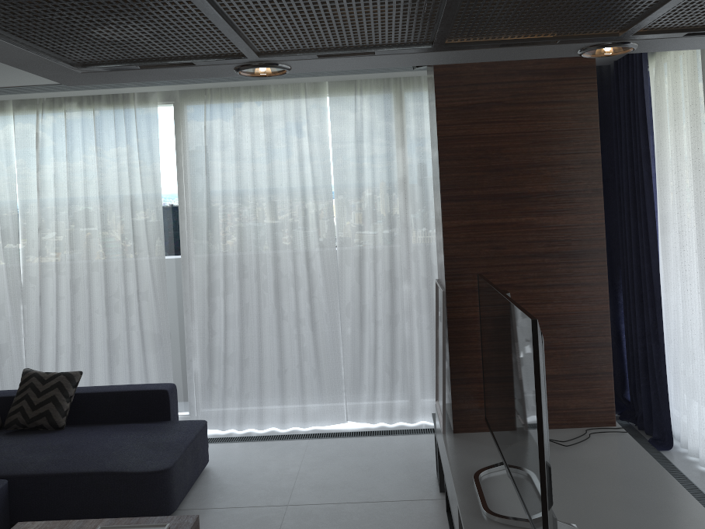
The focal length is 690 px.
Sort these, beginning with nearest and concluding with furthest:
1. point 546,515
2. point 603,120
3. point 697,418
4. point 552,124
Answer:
point 546,515 < point 552,124 < point 697,418 < point 603,120

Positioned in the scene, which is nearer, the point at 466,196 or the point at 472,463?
the point at 472,463

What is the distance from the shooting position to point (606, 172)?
16.2ft

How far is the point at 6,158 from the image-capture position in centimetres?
519

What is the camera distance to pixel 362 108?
196 inches

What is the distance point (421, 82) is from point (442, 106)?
1.71 metres

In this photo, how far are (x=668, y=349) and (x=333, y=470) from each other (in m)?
2.25

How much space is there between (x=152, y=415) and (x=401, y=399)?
176 cm

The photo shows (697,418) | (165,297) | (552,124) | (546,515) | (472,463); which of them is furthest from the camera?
(165,297)

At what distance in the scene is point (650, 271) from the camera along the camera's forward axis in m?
4.44

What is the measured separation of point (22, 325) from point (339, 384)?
2.44m

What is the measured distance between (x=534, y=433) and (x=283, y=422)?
3.30m

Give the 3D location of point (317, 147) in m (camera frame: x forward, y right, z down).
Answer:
(5.04, -0.26, -0.87)

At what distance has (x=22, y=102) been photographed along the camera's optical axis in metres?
5.16

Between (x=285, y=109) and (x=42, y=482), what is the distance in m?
2.82

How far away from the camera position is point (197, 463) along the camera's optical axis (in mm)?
4345

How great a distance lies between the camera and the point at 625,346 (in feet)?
16.6

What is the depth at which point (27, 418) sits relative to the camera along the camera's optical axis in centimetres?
449

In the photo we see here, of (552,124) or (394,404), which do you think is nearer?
(552,124)

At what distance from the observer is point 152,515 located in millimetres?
3835

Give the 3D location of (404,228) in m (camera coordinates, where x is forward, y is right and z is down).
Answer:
(5.05, 0.39, -0.26)

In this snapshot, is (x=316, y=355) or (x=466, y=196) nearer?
(x=466, y=196)

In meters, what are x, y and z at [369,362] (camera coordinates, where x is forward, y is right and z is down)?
(5.19, 0.13, 0.72)
